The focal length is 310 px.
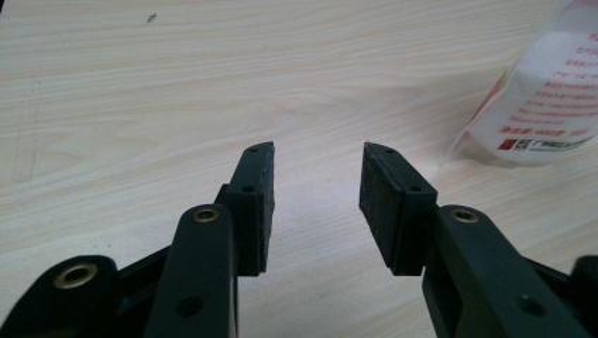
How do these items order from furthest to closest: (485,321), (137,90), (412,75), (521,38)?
(521,38) → (412,75) → (137,90) → (485,321)

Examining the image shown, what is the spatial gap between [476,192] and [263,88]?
0.521 feet

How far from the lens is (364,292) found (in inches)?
5.75

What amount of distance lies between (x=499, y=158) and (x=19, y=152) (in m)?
0.285

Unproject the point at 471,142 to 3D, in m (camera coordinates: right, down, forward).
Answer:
(0.105, -0.016, 0.185)

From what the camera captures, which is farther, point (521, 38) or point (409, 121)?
point (521, 38)

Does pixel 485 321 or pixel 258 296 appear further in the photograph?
pixel 258 296

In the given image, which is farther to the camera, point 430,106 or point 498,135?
point 430,106

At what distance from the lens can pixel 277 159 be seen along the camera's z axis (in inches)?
7.38

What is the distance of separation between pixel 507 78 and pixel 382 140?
0.078 metres

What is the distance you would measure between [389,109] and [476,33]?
170mm

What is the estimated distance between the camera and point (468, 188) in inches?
7.49

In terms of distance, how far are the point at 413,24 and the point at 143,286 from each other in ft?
1.080

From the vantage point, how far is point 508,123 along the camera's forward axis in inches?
6.49

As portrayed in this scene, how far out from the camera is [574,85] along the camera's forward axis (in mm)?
143

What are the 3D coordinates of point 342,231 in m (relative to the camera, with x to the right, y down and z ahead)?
(0.023, 0.033, 0.164)

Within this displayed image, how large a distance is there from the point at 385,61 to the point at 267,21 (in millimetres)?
112

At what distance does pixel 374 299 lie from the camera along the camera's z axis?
14.5cm

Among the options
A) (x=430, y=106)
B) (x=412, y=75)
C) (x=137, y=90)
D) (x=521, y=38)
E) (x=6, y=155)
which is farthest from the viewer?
(x=521, y=38)

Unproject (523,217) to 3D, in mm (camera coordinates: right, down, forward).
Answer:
(135, 29, 182)

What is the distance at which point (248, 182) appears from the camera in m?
0.084

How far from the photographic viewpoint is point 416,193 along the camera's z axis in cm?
8.0

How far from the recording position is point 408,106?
0.755 ft
